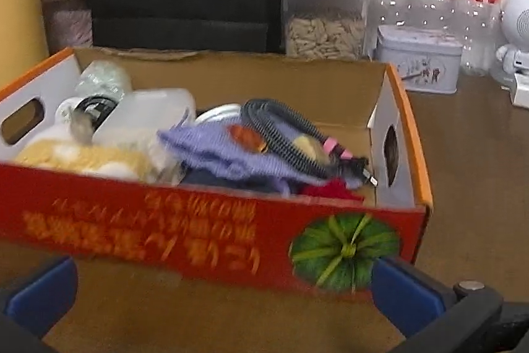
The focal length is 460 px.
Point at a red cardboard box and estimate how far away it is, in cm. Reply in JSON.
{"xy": [221, 235], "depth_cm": 24.6}
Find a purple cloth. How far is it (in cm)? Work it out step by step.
Pixel: (204, 146)
Edges: (166, 130), (322, 184)
Size in pixels = √((322 − 166)² + (184 − 130)²) = 165 px
Actual size ≈ 10.9 cm
Distance from the camera = focal length × actual size / size in pixels = 460 × 10.9 / 165 = 30.4 cm
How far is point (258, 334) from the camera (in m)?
0.24
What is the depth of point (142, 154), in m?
0.32
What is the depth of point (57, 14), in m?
0.64
